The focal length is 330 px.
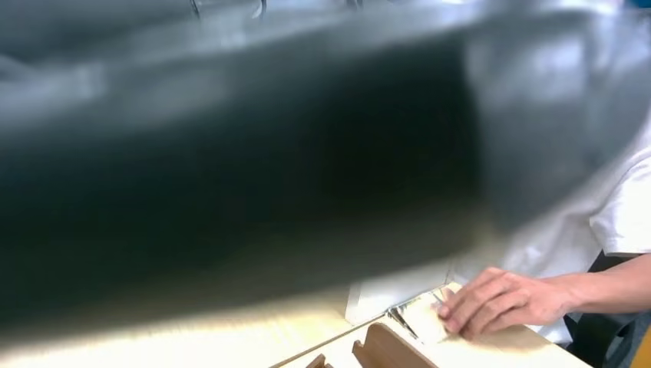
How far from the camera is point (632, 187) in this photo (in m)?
0.50
